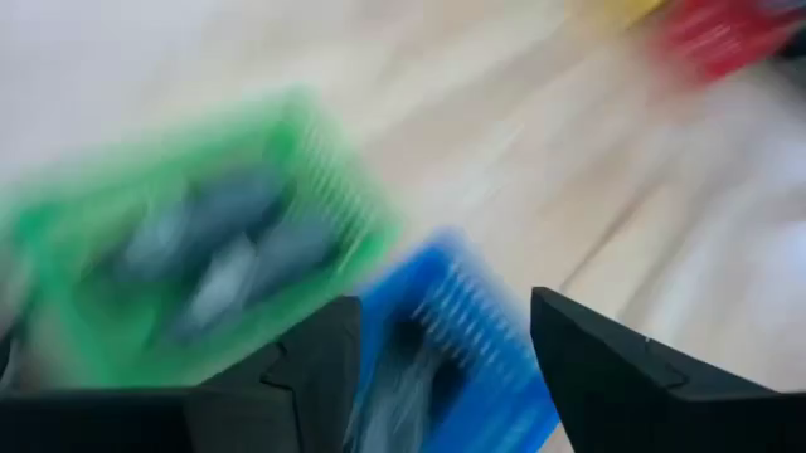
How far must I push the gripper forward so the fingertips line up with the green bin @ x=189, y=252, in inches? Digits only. 4.5
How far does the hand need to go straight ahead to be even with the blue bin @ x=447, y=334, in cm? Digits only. 9.3
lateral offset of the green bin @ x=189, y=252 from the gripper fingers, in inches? 5.2 left
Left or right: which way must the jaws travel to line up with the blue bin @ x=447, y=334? right
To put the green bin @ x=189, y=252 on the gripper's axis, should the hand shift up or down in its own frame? down
